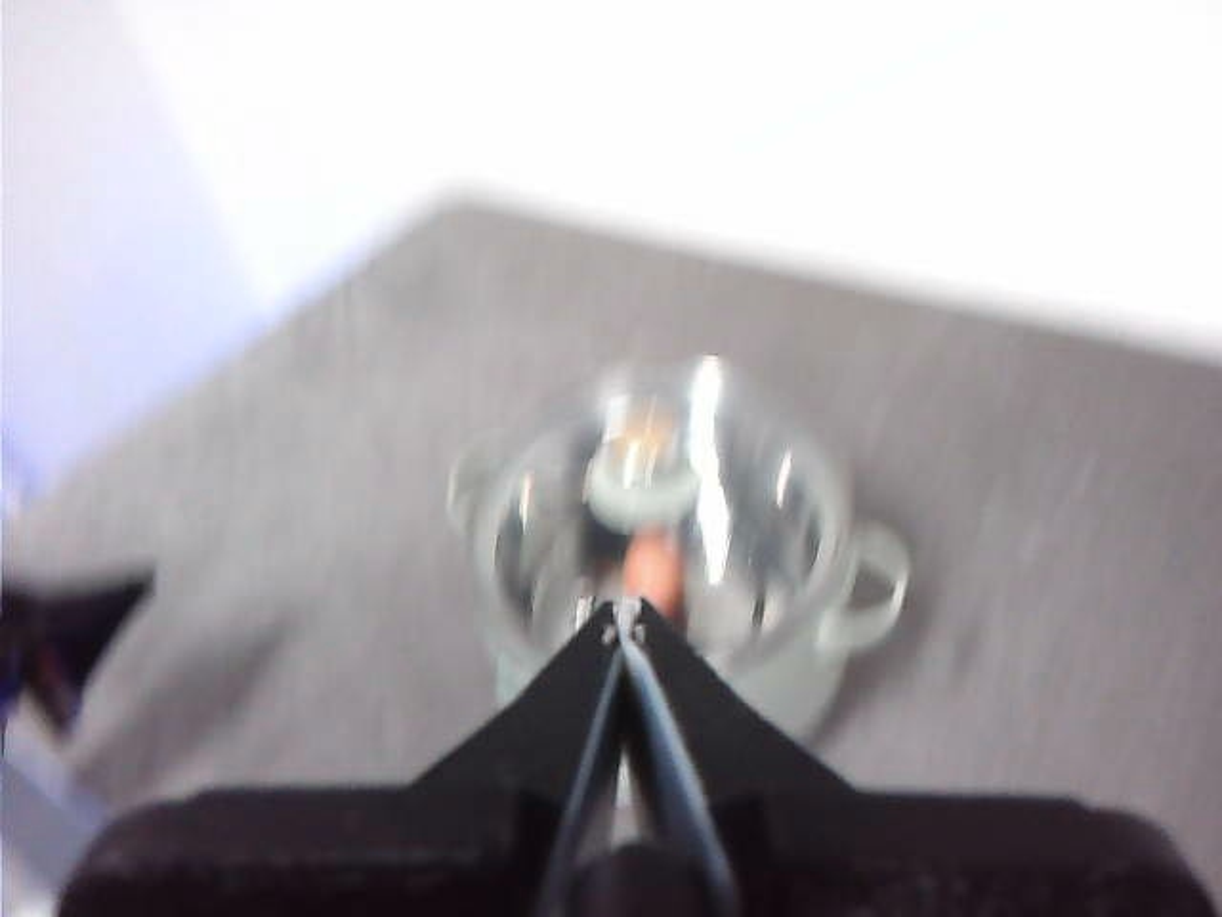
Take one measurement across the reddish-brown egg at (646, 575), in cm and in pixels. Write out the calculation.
Real size ≈ 4.0 cm
Endpoints: (621, 575), (682, 575)
Size in pixels = 682 − 621 = 61 px
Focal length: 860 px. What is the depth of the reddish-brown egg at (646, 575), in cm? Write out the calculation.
Depth = focal length × real size ÷ size in pixels = 860 × 4.0 ÷ 61 = 56.4 cm
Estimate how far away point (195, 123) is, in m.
1.249
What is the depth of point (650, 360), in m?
0.857
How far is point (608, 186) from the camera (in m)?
1.030
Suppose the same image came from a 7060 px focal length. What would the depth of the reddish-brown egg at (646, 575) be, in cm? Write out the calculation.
Depth = focal length × real size ÷ size in pixels = 7060 × 4.0 ÷ 61 = 463.0 cm
